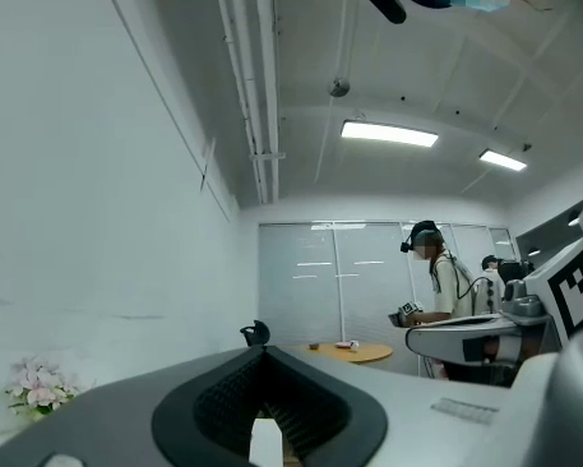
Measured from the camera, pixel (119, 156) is 531 millimeters away.
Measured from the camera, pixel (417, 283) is 2457 millimeters away.
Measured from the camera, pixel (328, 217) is 2734 millimeters away.
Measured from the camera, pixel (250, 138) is 1729 millimeters away.
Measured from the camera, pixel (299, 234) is 2611 millimeters away.
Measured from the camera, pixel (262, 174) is 2208 millimeters away.
